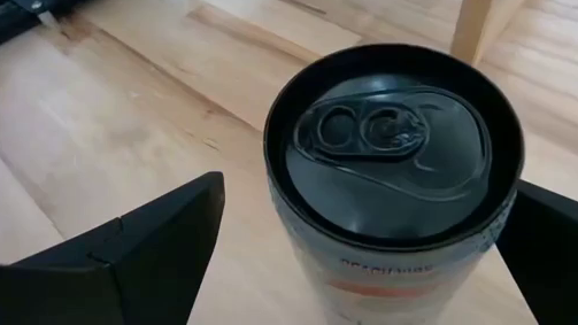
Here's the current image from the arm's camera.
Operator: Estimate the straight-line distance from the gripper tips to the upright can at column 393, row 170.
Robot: 2.5 cm
